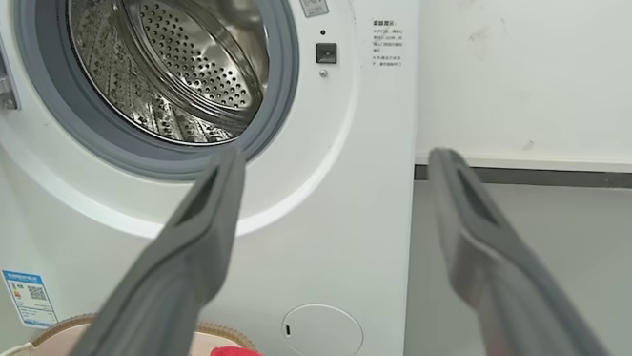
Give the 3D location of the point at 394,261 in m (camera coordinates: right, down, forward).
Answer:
(0.096, 0.103, 0.588)

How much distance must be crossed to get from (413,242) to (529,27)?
0.53 m

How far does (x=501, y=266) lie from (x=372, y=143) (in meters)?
0.44

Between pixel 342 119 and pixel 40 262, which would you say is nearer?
pixel 342 119

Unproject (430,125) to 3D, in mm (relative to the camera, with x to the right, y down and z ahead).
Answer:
(279, -130, 1133)

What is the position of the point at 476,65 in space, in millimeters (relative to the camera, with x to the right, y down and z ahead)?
(366, -258, 1044)

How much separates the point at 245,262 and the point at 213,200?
547 mm

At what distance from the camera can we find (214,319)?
692 millimetres

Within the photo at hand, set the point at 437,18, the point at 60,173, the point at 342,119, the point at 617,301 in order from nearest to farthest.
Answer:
the point at 342,119, the point at 60,173, the point at 617,301, the point at 437,18

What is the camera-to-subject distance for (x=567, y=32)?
3.195 feet

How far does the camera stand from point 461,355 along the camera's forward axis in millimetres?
744

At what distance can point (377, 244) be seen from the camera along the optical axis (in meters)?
0.58

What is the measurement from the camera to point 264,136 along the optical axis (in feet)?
1.80

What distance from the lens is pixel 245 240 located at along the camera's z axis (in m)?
0.61

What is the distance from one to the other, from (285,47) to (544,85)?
0.78 metres

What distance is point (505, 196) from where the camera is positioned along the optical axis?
1.13 metres

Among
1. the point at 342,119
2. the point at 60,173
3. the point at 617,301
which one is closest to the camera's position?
the point at 342,119

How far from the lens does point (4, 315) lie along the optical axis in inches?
33.62

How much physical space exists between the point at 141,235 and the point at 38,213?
15.2cm

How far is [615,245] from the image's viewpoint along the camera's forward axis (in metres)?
0.95

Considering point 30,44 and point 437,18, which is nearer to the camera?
point 30,44

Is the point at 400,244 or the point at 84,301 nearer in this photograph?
the point at 400,244

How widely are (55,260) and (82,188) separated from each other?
0.435 feet
